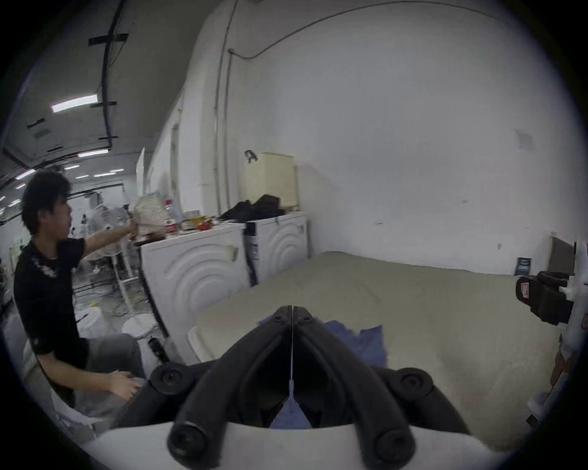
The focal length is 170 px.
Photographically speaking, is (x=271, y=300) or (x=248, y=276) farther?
(x=248, y=276)

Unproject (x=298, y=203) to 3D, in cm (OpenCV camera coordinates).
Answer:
(3.8, -30.7, 160.2)

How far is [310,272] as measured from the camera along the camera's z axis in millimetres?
1032

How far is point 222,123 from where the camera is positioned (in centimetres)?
156.0

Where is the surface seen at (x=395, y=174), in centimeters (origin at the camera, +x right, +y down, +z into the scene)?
(70.9, -43.1, 104.8)

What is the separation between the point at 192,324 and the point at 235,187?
1.484m

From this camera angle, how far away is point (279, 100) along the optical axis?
1480 millimetres

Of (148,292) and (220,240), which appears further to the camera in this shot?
(220,240)

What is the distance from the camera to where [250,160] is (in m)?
1.283

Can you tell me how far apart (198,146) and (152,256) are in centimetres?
136.5

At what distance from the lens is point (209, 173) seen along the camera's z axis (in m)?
1.562

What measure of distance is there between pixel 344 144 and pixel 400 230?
0.781 m

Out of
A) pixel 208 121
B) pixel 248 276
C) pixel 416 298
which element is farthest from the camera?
pixel 208 121

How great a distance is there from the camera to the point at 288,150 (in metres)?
1.552

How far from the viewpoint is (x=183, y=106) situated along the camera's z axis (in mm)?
1614

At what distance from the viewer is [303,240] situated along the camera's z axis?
1426 mm

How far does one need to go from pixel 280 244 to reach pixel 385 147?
3.398 feet
